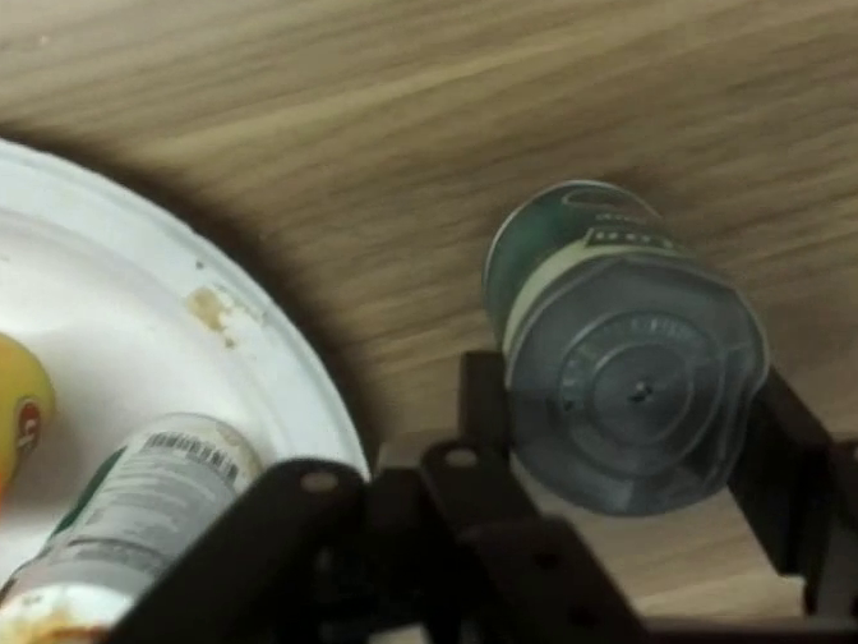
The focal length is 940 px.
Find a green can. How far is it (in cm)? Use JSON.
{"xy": [631, 357], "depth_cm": 14.8}
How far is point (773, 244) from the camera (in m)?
0.230
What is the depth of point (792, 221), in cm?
22.8
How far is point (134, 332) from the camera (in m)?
0.237
